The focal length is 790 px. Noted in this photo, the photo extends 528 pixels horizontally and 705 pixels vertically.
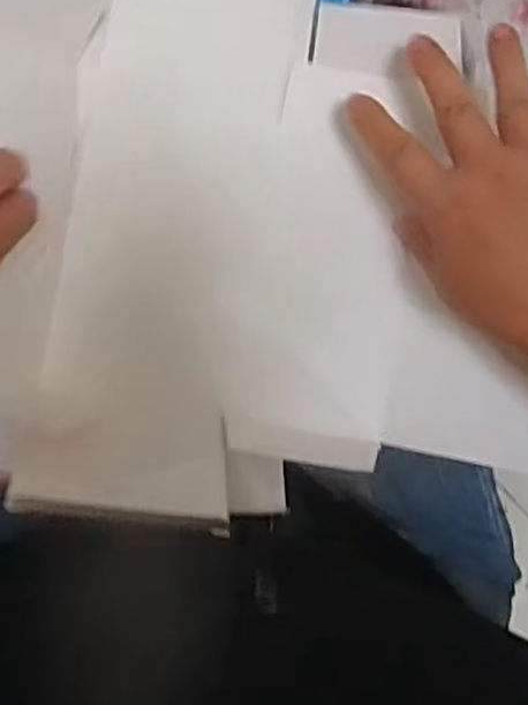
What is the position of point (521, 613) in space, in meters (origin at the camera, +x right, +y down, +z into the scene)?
(0.291, 0.293, 0.891)

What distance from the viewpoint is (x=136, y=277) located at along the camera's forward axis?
1.389 feet

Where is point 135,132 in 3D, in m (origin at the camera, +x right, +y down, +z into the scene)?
(-0.067, -0.117, 0.419)

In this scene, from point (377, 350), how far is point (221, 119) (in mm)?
152

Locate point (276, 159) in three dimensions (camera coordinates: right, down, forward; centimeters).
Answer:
(0.7, -10.6, 43.2)

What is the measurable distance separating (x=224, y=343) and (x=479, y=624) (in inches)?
8.08

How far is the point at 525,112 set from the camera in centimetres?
37.2

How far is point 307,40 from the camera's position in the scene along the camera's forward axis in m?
0.429

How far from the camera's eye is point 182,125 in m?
0.423

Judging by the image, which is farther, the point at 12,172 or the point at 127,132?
the point at 127,132

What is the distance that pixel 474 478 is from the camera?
476 mm

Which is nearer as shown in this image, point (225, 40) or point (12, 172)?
point (12, 172)

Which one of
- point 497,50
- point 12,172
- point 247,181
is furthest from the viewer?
point 247,181

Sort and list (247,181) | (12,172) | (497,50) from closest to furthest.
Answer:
1. (12,172)
2. (497,50)
3. (247,181)

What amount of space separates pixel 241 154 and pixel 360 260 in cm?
8.7

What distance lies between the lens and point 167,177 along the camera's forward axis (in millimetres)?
426

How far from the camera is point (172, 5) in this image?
40.8 centimetres

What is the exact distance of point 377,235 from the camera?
17.21 inches

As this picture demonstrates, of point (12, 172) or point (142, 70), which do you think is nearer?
point (12, 172)

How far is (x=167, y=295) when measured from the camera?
42.5 cm

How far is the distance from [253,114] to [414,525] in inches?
9.78

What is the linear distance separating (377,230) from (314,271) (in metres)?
0.042

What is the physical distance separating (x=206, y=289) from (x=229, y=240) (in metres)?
0.030
